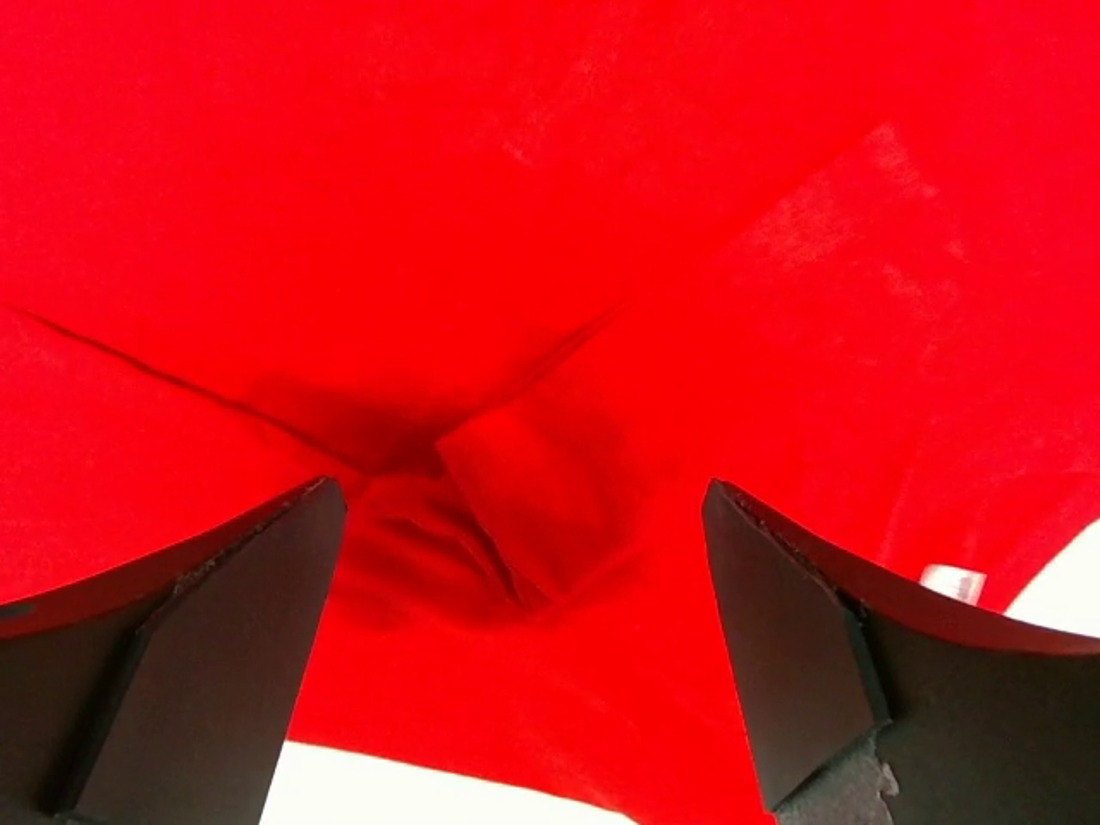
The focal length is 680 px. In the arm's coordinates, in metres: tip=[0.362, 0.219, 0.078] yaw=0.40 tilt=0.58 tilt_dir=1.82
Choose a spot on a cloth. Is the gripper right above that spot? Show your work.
Cloth: pixel (499, 516)
Going straight down, the gripper lands at: (510, 418)
Offset right in the picture ≈ -0.004 m
Offset up in the picture ≈ -0.028 m
Picture right, in the arm's axes = (cos(yaw), sin(yaw)) = (cos(0.40), sin(0.40)) = (0.921, 0.389)
Picture up, in the arm's axes = (-sin(yaw), cos(yaw)) = (-0.389, 0.921)
Move = offset right × picture right + offset up × picture up = -0.004 × (0.921, 0.389) + (-0.028) × (-0.389, 0.921) = (0.007, -0.027) m
Goal = tip + move = (0.362, 0.219) + (0.007, -0.027) = (0.369, 0.192) m
Length of the move = √(0.007² + (-0.027)²) = 0.028 m
Lined up (within 0.02 m)? 0.028 ≥ 0.02, so no
